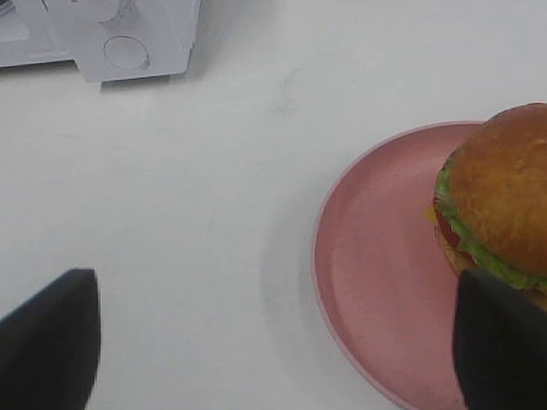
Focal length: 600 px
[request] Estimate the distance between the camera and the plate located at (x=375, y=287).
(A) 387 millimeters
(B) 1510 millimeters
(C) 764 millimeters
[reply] A
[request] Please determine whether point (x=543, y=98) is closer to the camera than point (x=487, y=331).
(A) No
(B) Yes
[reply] A
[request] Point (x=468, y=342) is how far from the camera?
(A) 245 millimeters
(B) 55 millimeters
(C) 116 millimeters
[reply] C
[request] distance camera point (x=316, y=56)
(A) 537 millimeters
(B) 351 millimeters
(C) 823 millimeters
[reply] A
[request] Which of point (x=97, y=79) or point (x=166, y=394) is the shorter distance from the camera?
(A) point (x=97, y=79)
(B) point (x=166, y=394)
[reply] B
